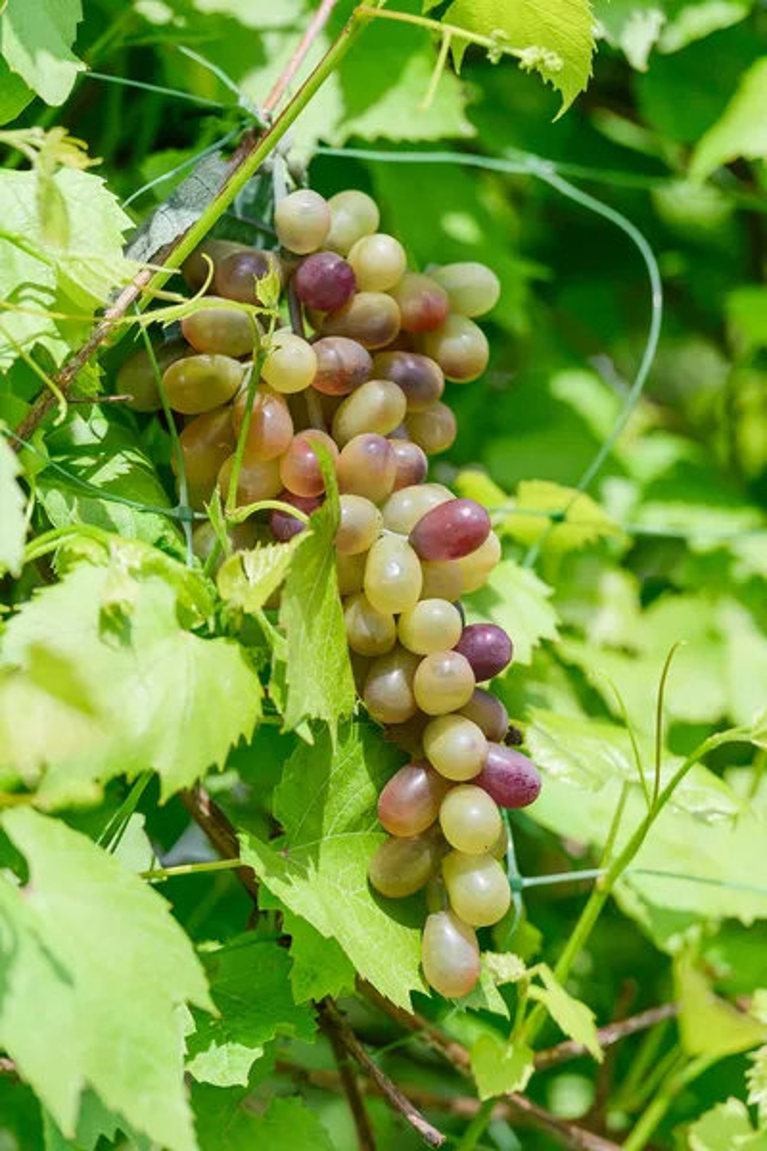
Q: What's the z-distance of the brown branch at (378, 1075) from the camera?
Options: 85.2 centimeters | 131.0 centimeters | 55.4 centimeters
A: 55.4 centimeters
Q: Estimate, in the real 3D scene, the distance from the purple grape at (451, 530) to the brown branch at (378, 1075).
Options: 32.8 centimeters | 16.0 centimeters
A: 16.0 centimeters
Q: Could you tell me how far apart the green grape at (449, 954) and the grape leaf at (340, 856) really are?
Options: 30.3 centimeters | 4.3 centimeters | 15.8 centimeters | 8.3 centimeters
A: 4.3 centimeters
